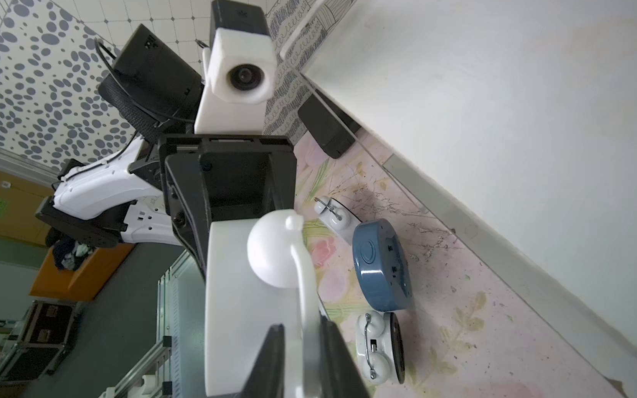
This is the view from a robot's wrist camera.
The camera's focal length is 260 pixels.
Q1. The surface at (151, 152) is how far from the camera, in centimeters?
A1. 27.2 cm.

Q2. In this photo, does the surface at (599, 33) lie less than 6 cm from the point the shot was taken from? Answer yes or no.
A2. No.

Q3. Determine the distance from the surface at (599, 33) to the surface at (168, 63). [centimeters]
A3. 25.5 cm.

